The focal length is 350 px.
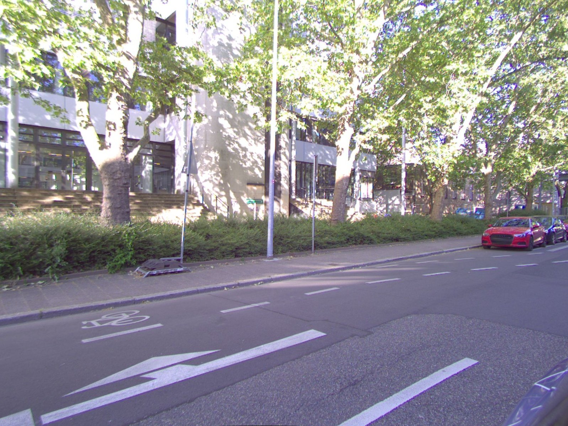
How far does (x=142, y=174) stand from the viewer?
862 inches

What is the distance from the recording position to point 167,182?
24.1 m

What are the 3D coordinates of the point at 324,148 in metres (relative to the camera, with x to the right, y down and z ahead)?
(3.60, -5.62, 32.11)

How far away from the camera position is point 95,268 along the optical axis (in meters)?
7.43

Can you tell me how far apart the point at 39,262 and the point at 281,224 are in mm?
7152

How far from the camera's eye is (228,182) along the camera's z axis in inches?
758

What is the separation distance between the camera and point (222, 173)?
750 inches

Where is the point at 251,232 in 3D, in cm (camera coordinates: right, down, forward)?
(-107, 60, 1128)

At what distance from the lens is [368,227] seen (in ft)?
53.2

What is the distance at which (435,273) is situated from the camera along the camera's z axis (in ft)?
29.4

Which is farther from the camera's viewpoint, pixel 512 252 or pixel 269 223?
pixel 512 252

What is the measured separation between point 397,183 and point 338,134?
33.1 meters

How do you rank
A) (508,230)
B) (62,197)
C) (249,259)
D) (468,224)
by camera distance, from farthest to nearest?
(468,224), (508,230), (62,197), (249,259)

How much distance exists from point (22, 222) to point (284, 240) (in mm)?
7168

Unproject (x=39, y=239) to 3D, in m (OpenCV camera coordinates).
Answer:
(-4.85, 0.51, 6.72)

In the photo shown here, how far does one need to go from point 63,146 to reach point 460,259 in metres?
19.1

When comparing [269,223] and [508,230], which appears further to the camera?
[508,230]

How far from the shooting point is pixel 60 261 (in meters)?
6.83

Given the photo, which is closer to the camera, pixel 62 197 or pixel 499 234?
pixel 62 197

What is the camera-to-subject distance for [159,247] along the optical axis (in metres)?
8.49

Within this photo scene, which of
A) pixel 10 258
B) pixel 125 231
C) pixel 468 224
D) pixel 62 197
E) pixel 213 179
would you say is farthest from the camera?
pixel 468 224

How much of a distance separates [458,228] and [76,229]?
63.8ft

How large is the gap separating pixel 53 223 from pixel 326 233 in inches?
344
